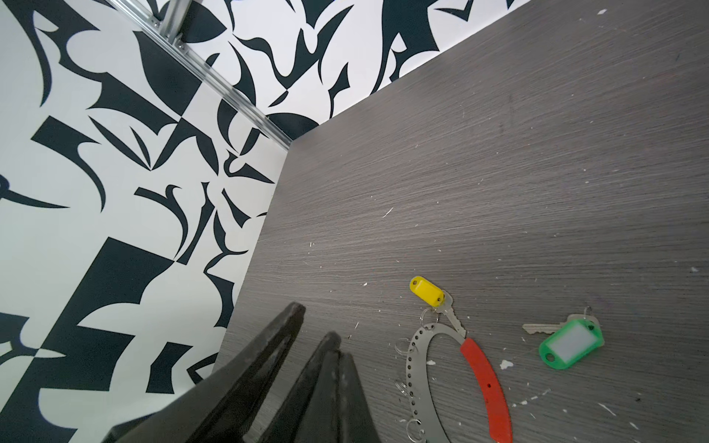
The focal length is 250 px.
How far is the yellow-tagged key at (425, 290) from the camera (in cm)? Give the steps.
Physical size ≈ 4.6 cm
Opposite edges: (411, 280), (442, 302)
Size in the image = √((442 - 411)² + (302 - 280)²) = 38 px
Distance from the camera = focal length × physical size / size in the image = 250 × 4.6 / 38 = 30.3 cm
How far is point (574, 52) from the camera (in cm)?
32.0
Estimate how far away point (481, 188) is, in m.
0.33
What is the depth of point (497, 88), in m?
0.38
